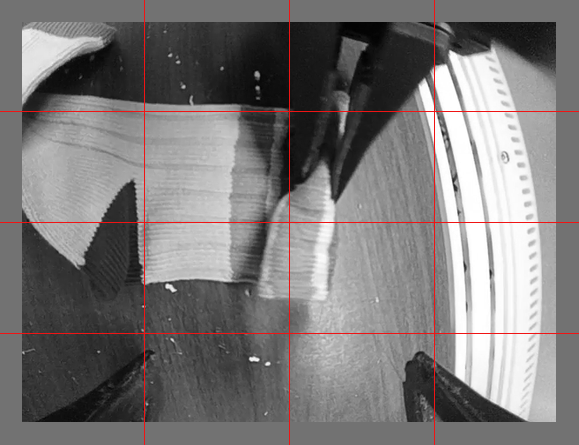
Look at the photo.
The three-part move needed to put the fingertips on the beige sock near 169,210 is 4.9 centimetres left, 4.1 centimetres up and 4.6 centimetres forward.
